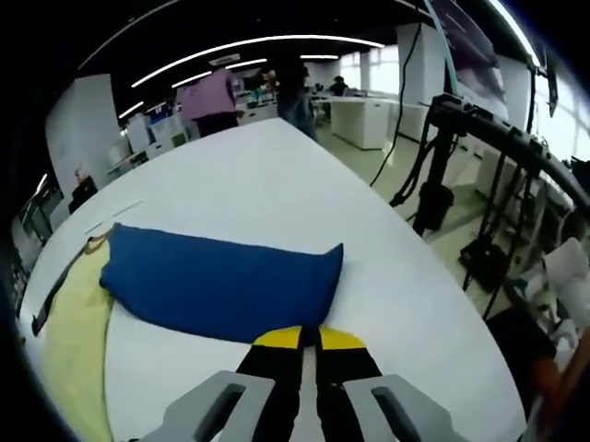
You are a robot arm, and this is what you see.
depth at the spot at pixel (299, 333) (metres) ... 0.096
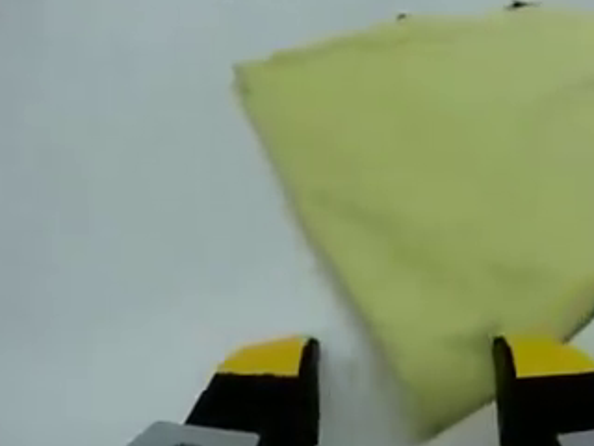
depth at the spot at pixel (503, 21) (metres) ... 0.242
